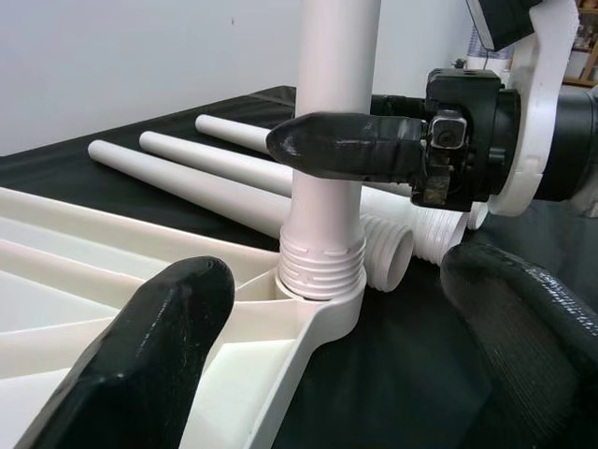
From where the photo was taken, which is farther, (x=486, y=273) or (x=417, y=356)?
(x=417, y=356)

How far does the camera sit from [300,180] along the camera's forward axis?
0.668ft

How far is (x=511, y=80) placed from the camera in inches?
6.16

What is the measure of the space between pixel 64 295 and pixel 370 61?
0.235 m

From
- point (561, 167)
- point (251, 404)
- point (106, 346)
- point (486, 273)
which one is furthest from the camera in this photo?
point (251, 404)

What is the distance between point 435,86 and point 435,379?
0.156 m

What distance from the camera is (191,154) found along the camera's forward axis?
1.395 feet

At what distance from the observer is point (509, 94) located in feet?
0.495

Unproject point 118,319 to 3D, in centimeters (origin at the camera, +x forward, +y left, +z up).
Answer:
(6.8, 3.3, -1.7)

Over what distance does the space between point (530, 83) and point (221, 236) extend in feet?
0.789

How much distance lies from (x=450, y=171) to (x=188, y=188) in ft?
0.825

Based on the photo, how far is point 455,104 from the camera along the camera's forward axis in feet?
0.504

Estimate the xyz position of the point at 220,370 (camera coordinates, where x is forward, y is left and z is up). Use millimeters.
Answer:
(204, 44, -80)

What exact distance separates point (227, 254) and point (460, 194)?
15.7 centimetres

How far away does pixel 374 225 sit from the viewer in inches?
10.34

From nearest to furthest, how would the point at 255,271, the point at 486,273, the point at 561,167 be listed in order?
the point at 486,273, the point at 561,167, the point at 255,271

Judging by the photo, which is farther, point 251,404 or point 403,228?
point 403,228

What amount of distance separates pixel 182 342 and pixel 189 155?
1.259 feet

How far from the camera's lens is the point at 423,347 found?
0.231m

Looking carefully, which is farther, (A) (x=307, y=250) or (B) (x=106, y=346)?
(A) (x=307, y=250)

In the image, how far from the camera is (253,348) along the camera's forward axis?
0.215 meters

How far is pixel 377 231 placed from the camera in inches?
10.16

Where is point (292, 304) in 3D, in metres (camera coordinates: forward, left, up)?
(0.216, 0.005, -0.047)
